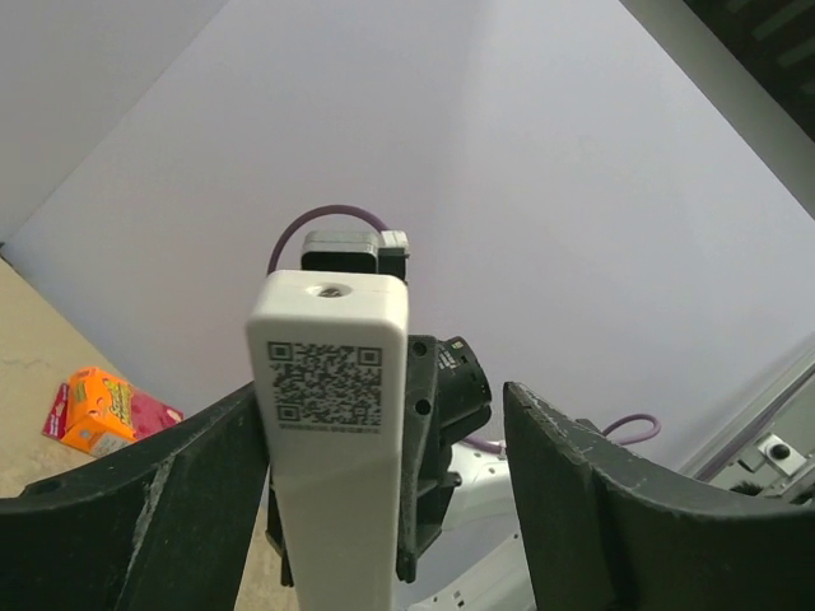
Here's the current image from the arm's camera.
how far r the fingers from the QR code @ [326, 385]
About 35 mm.
